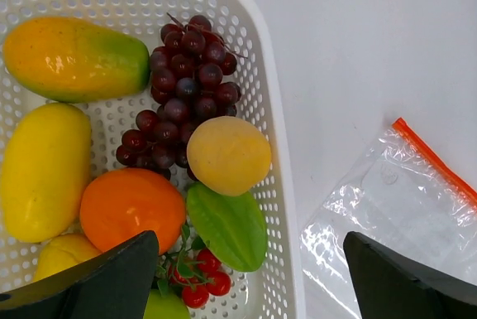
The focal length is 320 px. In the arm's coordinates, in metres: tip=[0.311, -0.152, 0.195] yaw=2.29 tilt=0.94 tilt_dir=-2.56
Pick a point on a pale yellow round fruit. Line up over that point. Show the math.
Pale yellow round fruit: pixel (229, 154)
Where the gripper would land: (228, 231)
Error right in the picture ≈ -0.004 m
Error up in the picture ≈ 0.058 m
Picture right, in the arm's axes = (cos(yaw), sin(yaw)) = (cos(2.29), sin(2.29)) = (-0.659, 0.752)
Picture up, in the arm's axes = (-sin(yaw), cos(yaw)) = (-0.752, -0.659)
Move = error right * picture right + error up * picture up = -0.004 * (-0.659, 0.752) + 0.058 * (-0.752, -0.659) = (-0.041, -0.041) m
Target = tip + move = (0.311, -0.152) + (-0.041, -0.041) = (0.270, -0.193) m
Distance to move = sqrt((-0.041)^2 + (-0.041)^2) = 0.058 m
Lined up before the move (within 0.02 m)? 0.058 >= 0.02, so no
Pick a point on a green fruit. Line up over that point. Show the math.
Green fruit: pixel (230, 226)
Where the gripper would land: (228, 231)
Error right in the picture ≈ 0.001 m
Error up in the picture ≈ 0.004 m
Picture right, in the arm's axes = (cos(yaw), sin(yaw)) = (cos(2.29), sin(2.29)) = (-0.659, 0.752)
Picture up, in the arm's axes = (-sin(yaw), cos(yaw)) = (-0.752, -0.659)
Move = error right * picture right + error up * picture up = 0.001 * (-0.659, 0.752) + 0.004 * (-0.752, -0.659) = (-0.004, -0.002) m
Target = tip + move = (0.311, -0.152) + (-0.004, -0.002) = (0.307, -0.154) m
Distance to move = sqrt((-0.004)^2 + (-0.002)^2) = 0.004 m
Lined up before the move (within 0.02 m)? 0.004 < 0.02, so yes
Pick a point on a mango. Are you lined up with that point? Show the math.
Mango: pixel (74, 58)
Where the gripper would land: (228, 231)
Error right in the picture ≈ -0.125 m
Error up in the picture ≈ 0.137 m
Picture right, in the arm's axes = (cos(yaw), sin(yaw)) = (cos(2.29), sin(2.29)) = (-0.659, 0.752)
Picture up, in the arm's axes = (-sin(yaw), cos(yaw)) = (-0.752, -0.659)
Move = error right * picture right + error up * picture up = -0.125 * (-0.659, 0.752) + 0.137 * (-0.752, -0.659) = (-0.021, -0.184) m
Target = tip + move = (0.311, -0.152) + (-0.021, -0.184) = (0.290, -0.336) m
Distance to move = sqrt((-0.021)^2 + (-0.184)^2) = 0.185 m
Lined up (within 0.02 m)? 0.185 >= 0.02, so no
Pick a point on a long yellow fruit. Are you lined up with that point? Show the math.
Long yellow fruit: pixel (43, 171)
Where the gripper would land: (228, 231)
Error right in the picture ≈ -0.144 m
Error up in the picture ≈ 0.046 m
Picture right, in the arm's axes = (cos(yaw), sin(yaw)) = (cos(2.29), sin(2.29)) = (-0.659, 0.752)
Picture up, in the arm's axes = (-sin(yaw), cos(yaw)) = (-0.752, -0.659)
Move = error right * picture right + error up * picture up = -0.144 * (-0.659, 0.752) + 0.046 * (-0.752, -0.659) = (0.060, -0.139) m
Target = tip + move = (0.311, -0.152) + (0.060, -0.139) = (0.371, -0.291) m
Distance to move = sqrt(0.060^2 + (-0.139)^2) = 0.151 m
Lined up (within 0.02 m)? 0.151 >= 0.02, so no
